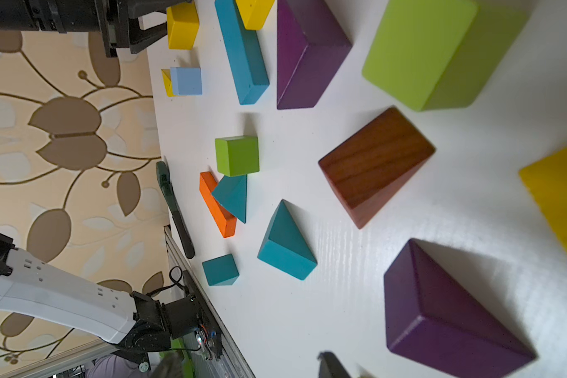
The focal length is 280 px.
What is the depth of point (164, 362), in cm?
8.8
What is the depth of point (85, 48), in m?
0.618
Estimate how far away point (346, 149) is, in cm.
13.1
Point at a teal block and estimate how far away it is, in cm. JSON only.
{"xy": [228, 192], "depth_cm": 27.9}
